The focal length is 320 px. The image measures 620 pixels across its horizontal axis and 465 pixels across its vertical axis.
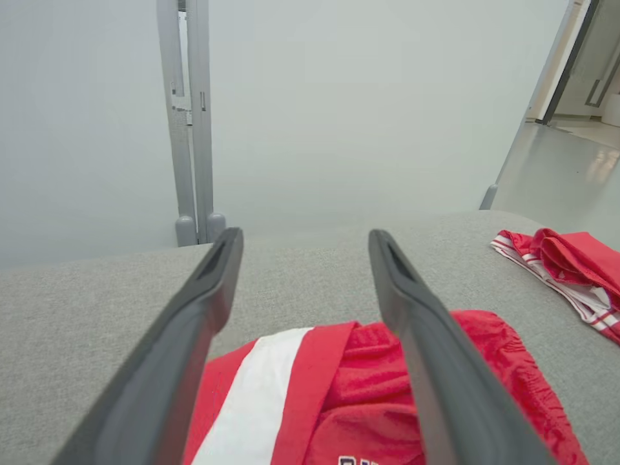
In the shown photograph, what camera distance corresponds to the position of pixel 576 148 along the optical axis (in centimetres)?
333.2

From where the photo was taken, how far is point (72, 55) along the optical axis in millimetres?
468

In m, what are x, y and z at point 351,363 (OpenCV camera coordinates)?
(0.027, 0.088, 0.216)

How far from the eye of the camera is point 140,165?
23.64 inches

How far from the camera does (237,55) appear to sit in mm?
572

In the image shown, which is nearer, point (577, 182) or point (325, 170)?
point (325, 170)

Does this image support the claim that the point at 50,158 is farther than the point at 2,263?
No

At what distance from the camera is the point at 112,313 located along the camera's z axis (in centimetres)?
28.6

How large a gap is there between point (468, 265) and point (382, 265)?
0.384 metres

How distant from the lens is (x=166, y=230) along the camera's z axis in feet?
2.282

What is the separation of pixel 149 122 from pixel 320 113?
35.8cm

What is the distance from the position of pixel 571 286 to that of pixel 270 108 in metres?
0.578

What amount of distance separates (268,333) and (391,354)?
4.49 inches

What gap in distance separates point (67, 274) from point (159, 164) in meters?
0.342

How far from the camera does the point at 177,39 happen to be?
52.2cm

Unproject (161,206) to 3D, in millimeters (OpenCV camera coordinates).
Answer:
(-319, -57, 662)

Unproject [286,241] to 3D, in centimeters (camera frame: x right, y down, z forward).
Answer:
(-3.3, 1.2, 43.8)

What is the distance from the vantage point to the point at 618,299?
1.147 ft

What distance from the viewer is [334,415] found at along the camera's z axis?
0.175 metres

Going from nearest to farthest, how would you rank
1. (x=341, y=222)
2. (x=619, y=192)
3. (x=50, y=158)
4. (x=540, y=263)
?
(x=540, y=263), (x=50, y=158), (x=341, y=222), (x=619, y=192)

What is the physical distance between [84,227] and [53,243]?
0.069 meters

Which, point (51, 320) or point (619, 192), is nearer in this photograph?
point (51, 320)

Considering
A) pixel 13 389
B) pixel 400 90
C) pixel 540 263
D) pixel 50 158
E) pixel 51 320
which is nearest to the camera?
pixel 13 389
